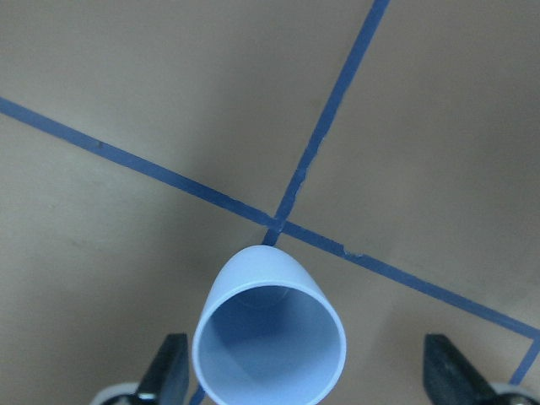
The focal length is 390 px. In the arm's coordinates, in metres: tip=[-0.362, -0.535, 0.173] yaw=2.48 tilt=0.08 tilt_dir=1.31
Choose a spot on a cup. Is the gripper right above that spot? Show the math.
Cup: pixel (270, 338)
Where the gripper would land: (290, 282)
Gap right in the picture ≈ -0.011 m
Gap up in the picture ≈ -0.062 m
Picture right, in the arm's axes = (cos(yaw), sin(yaw)) = (cos(2.48), sin(2.48)) = (-0.789, 0.614)
Picture up, in the arm's axes = (-sin(yaw), cos(yaw)) = (-0.614, -0.789)
Move = gap right × picture right + gap up × picture up = -0.011 × (-0.789, 0.614) + (-0.062) × (-0.614, -0.789) = (0.047, 0.042) m
Goal = tip + move = (-0.362, -0.535) + (0.047, 0.042) = (-0.315, -0.493) m
Length of the move = √(0.047² + 0.042²) = 0.063 m
Lined up (within 0.02 m)? 0.063 ≥ 0.02, so no
